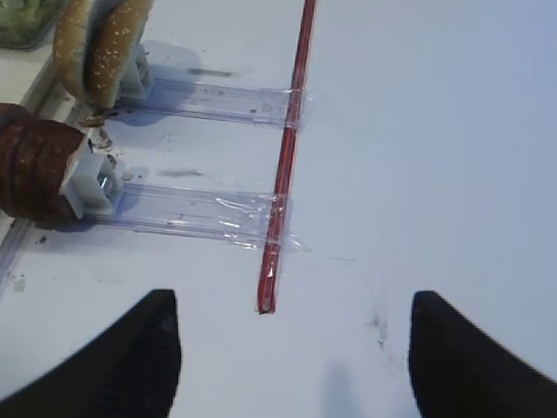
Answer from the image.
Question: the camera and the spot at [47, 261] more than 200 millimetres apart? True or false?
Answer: True.

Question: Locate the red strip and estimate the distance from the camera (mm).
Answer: [288, 137], 378 millimetres

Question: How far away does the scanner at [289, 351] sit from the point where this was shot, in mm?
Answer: Can't see any scanner.

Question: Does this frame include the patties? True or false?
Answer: True.

